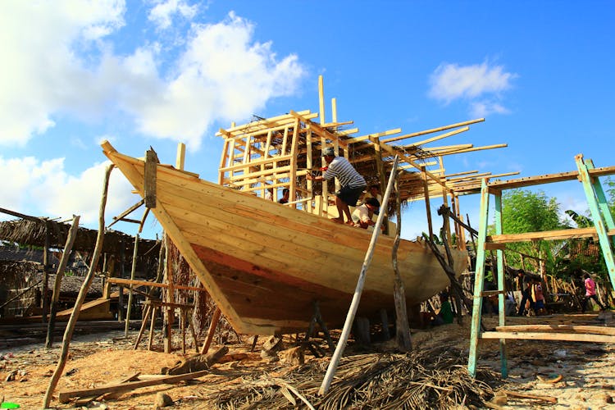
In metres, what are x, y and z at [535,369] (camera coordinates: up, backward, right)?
(-1.78, -4.45, 2.48)

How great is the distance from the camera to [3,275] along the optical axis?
1247cm

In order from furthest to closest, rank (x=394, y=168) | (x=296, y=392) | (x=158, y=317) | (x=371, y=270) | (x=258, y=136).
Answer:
(x=158, y=317)
(x=258, y=136)
(x=371, y=270)
(x=394, y=168)
(x=296, y=392)

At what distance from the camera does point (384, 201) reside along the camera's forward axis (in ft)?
15.1

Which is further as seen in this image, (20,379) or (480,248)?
(20,379)

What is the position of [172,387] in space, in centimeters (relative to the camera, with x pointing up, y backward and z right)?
(-208, -466, -154)

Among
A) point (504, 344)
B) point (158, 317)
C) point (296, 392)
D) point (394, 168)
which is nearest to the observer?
point (296, 392)

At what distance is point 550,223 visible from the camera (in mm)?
23219

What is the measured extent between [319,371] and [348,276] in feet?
6.59

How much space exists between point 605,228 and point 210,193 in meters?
4.02

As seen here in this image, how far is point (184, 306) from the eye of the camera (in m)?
6.41

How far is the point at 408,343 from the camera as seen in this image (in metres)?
5.77

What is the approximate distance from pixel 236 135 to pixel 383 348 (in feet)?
15.6

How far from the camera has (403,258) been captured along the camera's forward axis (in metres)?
7.02

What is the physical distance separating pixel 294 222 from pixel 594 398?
11.6ft

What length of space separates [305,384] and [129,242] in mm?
10931

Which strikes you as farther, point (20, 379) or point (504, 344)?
point (20, 379)

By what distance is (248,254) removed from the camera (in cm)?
529

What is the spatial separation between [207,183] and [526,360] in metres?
4.36

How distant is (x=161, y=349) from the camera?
7480 mm

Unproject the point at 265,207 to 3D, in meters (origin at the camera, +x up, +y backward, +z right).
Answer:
(-0.04, -5.27, -0.54)

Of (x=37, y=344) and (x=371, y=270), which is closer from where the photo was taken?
(x=371, y=270)

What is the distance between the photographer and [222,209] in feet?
16.6
